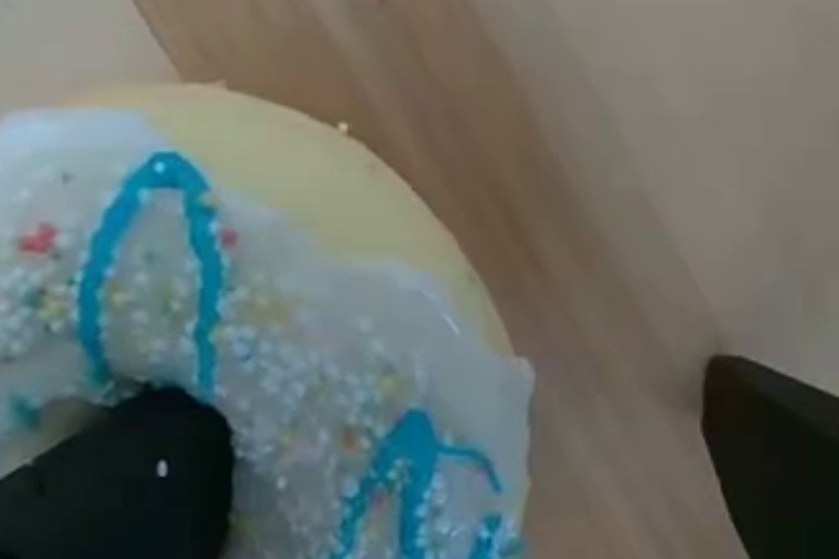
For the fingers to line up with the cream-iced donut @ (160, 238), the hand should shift 0.031m to the left.
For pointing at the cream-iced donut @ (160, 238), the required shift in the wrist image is up.
